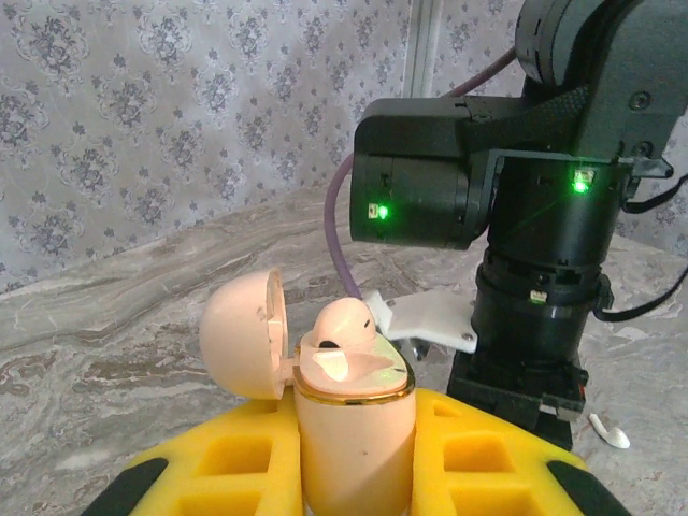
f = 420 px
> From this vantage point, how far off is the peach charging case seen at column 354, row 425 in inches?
About 2.4 inches.
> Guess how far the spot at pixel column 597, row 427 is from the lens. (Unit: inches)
About 13.1 inches.
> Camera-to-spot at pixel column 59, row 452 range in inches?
About 11.7 inches.
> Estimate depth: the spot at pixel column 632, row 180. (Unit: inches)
About 6.7 inches.
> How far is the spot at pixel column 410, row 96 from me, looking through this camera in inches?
About 33.1 inches.
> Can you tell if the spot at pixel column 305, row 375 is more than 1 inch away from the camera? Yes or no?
Yes.
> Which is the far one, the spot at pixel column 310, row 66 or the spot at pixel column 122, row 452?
The spot at pixel column 310, row 66.
